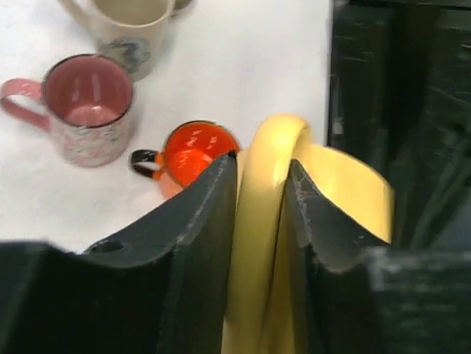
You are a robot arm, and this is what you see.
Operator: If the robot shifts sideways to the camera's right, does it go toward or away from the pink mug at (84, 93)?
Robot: Away from.
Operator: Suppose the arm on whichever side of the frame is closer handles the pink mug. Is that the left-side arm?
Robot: Yes.
